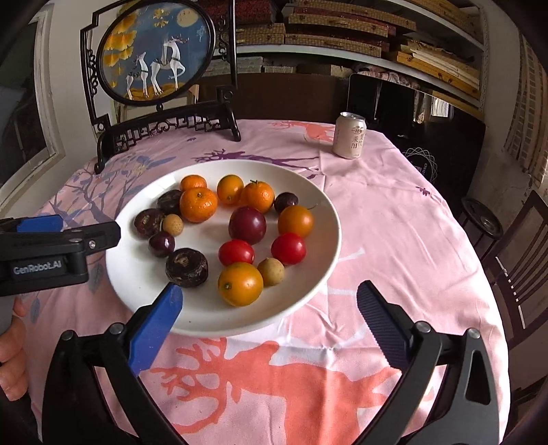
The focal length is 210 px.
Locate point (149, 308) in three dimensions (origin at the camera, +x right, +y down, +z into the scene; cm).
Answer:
(-5.2, 3.6, 7.3)

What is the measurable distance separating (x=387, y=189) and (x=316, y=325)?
0.254 m

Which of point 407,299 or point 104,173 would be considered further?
point 104,173

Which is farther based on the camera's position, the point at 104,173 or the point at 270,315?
the point at 104,173

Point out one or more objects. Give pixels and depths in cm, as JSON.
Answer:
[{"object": "round orange-yellow fruit", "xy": [240, 283], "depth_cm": 14.9}, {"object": "wide white plate", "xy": [308, 291], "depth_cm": 15.0}]

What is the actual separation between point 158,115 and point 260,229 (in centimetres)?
44.3

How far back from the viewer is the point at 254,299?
0.157 m

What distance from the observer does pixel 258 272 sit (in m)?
0.161

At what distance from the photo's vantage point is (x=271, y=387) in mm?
122

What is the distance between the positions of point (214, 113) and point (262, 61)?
2.638ft

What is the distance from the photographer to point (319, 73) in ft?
3.099

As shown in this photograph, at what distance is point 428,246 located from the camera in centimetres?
21.5

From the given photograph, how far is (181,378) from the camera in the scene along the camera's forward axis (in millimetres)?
121

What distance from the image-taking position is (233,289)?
5.77 inches

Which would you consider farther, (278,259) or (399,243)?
(399,243)

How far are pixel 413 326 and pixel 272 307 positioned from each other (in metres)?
0.113

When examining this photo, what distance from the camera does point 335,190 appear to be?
302 millimetres

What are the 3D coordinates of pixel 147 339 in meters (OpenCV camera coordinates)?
(-0.048, 0.045, 0.063)
